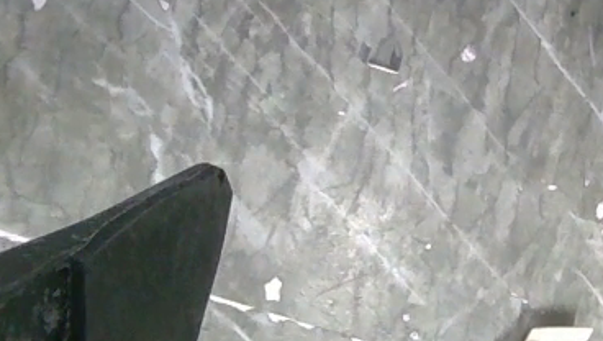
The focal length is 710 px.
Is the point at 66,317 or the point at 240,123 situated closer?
the point at 66,317

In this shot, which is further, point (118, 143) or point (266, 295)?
point (266, 295)

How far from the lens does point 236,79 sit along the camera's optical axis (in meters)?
0.246

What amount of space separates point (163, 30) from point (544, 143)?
15.3 cm

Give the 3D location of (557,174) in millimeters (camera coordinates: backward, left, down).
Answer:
(-283, -107, 2)

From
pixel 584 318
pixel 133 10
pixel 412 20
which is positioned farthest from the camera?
pixel 584 318

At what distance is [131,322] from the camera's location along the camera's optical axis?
0.116 metres

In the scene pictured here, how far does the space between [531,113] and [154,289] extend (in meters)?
0.194

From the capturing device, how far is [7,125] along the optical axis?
0.768ft

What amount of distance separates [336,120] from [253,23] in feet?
0.147

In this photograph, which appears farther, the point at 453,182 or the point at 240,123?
the point at 453,182

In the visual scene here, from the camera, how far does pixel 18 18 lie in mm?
228

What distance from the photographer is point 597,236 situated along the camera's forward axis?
294 millimetres

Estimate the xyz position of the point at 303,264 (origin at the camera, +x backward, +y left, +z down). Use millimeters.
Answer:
(-266, -2, 34)

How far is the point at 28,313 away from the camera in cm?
9.0

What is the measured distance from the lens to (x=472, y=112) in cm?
26.8

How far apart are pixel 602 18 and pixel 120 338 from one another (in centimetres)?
23.5

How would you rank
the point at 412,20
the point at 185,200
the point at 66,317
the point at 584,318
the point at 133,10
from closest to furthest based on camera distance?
the point at 66,317
the point at 185,200
the point at 133,10
the point at 412,20
the point at 584,318

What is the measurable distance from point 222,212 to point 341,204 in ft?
0.373

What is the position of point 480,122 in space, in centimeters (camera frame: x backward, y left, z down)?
(-27.0, -7.0, -1.9)

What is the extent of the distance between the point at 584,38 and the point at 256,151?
5.49 inches

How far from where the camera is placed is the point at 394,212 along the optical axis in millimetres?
270

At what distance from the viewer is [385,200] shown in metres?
0.268
